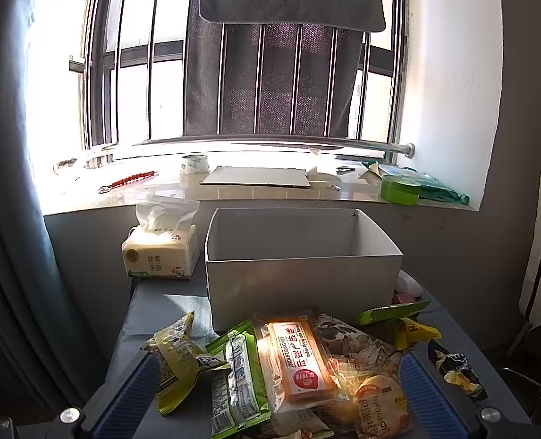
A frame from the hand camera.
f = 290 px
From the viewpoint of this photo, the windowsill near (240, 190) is 66.7 cm away.
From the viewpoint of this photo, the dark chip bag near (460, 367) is 27.4 cm away.
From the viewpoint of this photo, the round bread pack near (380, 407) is 24.2 cm away.
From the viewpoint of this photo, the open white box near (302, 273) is 38.4 cm away.
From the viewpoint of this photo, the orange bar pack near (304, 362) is 28.1 cm away.
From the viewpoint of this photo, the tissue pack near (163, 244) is 49.6 cm away.
